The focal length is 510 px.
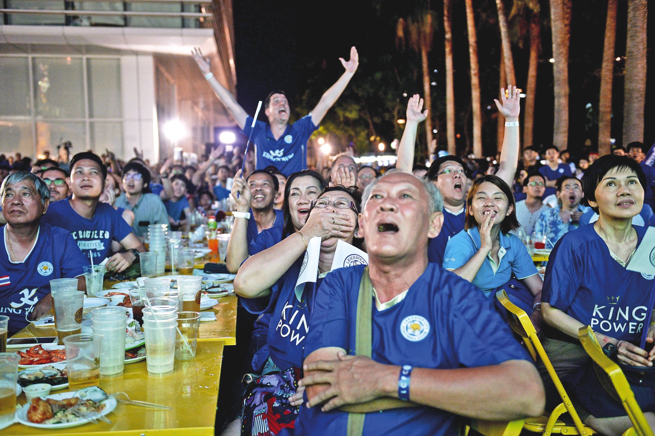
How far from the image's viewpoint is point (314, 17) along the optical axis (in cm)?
2906

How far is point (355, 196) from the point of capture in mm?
3281

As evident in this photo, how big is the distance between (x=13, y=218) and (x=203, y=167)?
8102 mm

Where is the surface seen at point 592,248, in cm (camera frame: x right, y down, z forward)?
(163, 18, 316)

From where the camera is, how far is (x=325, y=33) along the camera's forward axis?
1198 inches

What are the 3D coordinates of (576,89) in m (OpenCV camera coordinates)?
(13.36, -6.91, 27.59)

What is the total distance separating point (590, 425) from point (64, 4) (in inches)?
758

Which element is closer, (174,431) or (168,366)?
(174,431)

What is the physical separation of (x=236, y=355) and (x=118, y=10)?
15.8m

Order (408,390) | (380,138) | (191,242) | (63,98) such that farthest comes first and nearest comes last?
(380,138) → (63,98) → (191,242) → (408,390)

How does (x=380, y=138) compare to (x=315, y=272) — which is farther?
(x=380, y=138)

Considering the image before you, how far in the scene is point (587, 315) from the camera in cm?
318

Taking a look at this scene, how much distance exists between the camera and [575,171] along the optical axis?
13.1 m

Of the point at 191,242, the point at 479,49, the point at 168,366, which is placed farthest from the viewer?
the point at 479,49

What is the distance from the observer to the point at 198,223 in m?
8.09

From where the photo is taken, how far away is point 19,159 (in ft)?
48.5

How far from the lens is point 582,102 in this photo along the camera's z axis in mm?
32094

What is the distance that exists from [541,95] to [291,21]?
25900mm

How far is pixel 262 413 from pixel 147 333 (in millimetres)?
758

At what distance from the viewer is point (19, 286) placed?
12.5ft

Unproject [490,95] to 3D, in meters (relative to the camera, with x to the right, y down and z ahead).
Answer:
(9.85, -7.40, 31.05)

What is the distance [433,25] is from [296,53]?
18596 millimetres
